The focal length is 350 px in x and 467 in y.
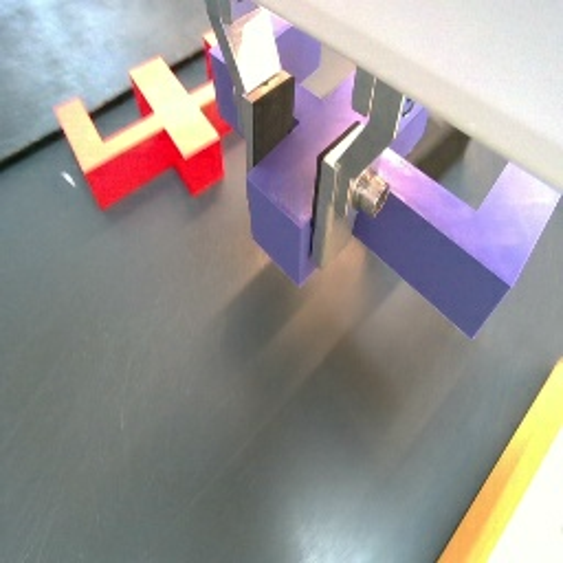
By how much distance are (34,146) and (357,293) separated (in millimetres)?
286

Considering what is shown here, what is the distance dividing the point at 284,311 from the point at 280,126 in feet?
0.34

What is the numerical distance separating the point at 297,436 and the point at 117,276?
149 mm

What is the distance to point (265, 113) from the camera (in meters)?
0.14

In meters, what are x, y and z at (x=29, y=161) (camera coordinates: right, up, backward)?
(-0.207, 0.077, -0.288)

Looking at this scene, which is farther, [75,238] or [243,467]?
[75,238]

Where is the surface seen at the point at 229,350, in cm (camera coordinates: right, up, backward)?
(-2.9, -3.2, -22.1)

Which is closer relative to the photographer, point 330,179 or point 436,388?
point 330,179

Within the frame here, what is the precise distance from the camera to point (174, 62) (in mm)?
337

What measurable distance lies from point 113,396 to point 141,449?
0.105ft

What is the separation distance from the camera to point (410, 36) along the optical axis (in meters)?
0.07

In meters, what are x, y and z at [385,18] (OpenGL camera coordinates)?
(0.022, 0.039, -0.067)

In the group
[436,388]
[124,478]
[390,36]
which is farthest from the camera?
[436,388]

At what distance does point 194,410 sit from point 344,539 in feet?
0.32

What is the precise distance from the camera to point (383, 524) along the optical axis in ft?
0.59

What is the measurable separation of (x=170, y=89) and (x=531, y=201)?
0.26 metres

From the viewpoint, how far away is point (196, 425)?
20.1 centimetres

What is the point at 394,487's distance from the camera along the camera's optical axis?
0.19m

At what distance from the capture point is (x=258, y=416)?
20.4 cm

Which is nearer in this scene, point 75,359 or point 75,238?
point 75,359

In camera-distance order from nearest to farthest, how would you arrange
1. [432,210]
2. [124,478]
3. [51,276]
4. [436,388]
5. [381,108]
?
[381,108], [432,210], [124,478], [436,388], [51,276]

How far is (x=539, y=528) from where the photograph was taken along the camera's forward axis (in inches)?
5.24

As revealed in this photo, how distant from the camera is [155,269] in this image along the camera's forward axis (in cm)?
24.5
